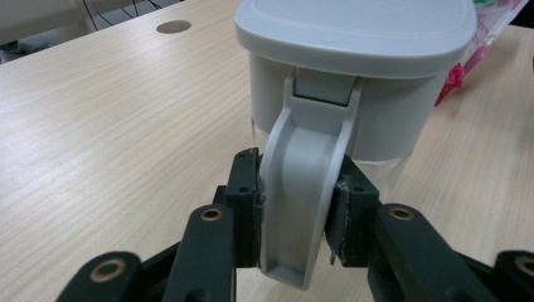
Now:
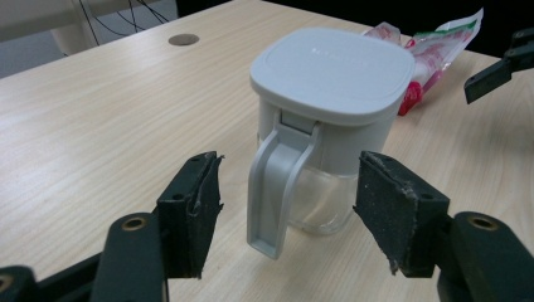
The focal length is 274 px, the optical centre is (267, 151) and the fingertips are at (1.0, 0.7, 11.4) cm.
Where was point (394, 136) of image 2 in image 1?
[428, 131]
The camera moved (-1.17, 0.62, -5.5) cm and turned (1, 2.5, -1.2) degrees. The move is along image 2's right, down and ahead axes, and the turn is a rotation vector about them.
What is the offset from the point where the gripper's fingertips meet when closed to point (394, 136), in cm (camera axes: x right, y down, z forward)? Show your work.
Match in image 1: (428, 131)
Lens distortion: small
With the camera's turn undone = (428, 131) rotated by (-1, -2.5, 1.2) degrees = (412, 139)
Disparity in x = 412 - 394 = 18 px
Pixels from centre = 412 - 267 = 145 px
Depth = (focal length · move right - pixels from centre · move ahead) / disparity = (274 · (-1.17) - 145 · (-5.5)) / 18 = (-320.58 - (-797.5)) / 18 = 476.92 / 18 = 26.5 cm
Right of the camera = (x - centre x) · depth / focal length = (394 - 267) · 26.5 / 274 = 12.3 cm
Down from the camera = (y - centre y) · depth / focal length = (136 - 151) · 26.5 / 274 = -1.5 cm
Offset = (right, down, depth) - fingertips = (12.3, -1.5, 26.5) - (1.0, 0.7, 11.4) = (11.3, -2.2, 15.1) cm
Between the fingers? no
